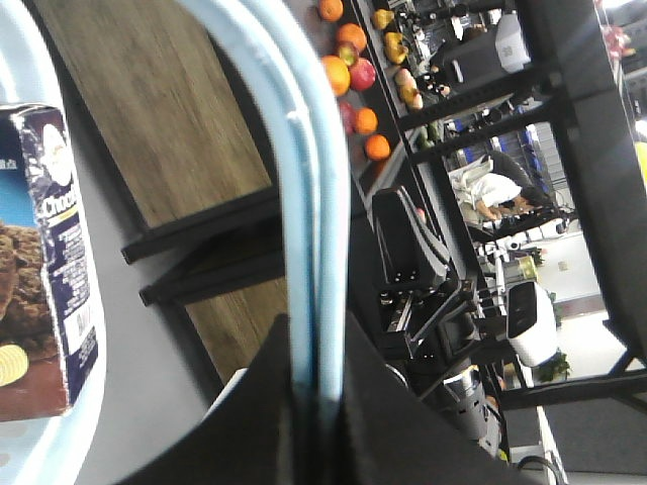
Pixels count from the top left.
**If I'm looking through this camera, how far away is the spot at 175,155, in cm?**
126.5 centimeters

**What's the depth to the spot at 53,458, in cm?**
23.9 centimeters

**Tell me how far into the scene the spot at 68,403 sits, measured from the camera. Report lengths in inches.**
7.8 inches

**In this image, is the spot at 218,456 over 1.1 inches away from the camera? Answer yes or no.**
yes

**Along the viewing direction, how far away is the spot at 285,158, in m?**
0.081 meters

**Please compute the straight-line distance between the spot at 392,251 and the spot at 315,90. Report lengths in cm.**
30.1 centimeters

